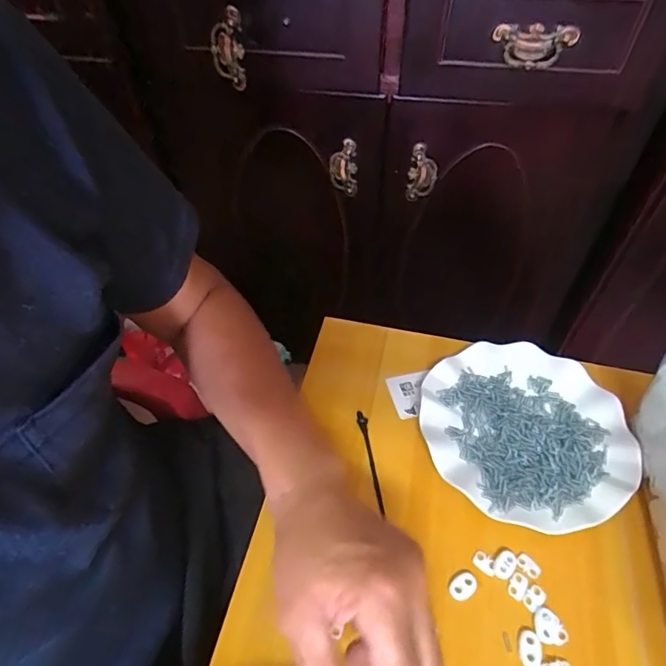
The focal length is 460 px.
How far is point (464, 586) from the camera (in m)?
0.35
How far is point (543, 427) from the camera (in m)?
0.42
